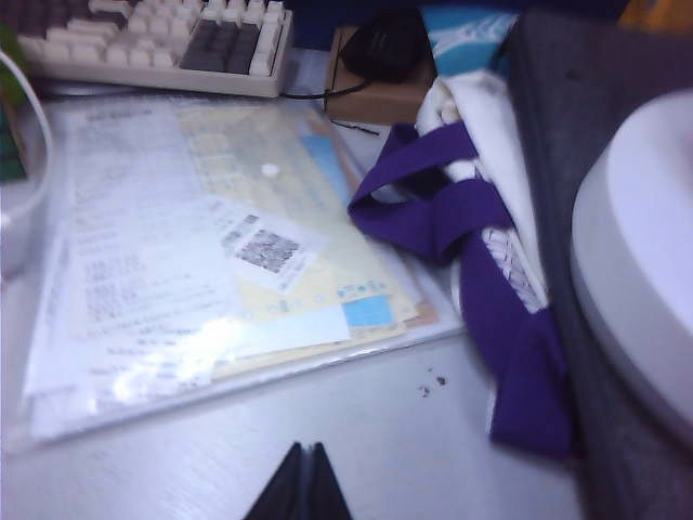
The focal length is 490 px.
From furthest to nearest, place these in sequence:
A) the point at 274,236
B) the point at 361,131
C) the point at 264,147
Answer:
the point at 361,131 → the point at 264,147 → the point at 274,236

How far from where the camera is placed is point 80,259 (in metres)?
0.271

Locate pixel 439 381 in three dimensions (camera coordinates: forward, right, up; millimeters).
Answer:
(248, 43, -62)

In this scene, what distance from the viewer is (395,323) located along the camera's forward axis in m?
0.262

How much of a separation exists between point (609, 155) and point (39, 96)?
0.440m

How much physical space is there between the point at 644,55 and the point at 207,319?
354 millimetres

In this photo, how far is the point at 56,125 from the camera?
1.259 feet

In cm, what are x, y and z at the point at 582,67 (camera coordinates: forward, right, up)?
(33.7, 15.6, 13.0)

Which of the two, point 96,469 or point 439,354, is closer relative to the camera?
point 96,469

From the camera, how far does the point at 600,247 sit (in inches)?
8.09

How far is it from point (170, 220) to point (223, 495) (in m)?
0.167

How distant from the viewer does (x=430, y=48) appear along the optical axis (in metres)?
0.473

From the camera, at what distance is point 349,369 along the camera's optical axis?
24.7 centimetres

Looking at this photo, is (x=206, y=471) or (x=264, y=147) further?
(x=264, y=147)

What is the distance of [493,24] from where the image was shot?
1.510 ft

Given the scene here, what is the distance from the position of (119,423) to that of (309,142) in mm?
252

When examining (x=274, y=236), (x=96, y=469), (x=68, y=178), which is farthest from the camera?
(x=68, y=178)

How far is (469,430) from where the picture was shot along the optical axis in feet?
0.757

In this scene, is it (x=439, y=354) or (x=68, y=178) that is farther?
(x=68, y=178)

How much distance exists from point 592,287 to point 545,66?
19.2 centimetres

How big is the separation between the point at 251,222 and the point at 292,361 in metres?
0.103

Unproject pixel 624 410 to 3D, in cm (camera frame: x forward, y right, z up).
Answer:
(19.1, 10.5, -5.9)

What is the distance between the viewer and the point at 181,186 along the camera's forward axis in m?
0.326
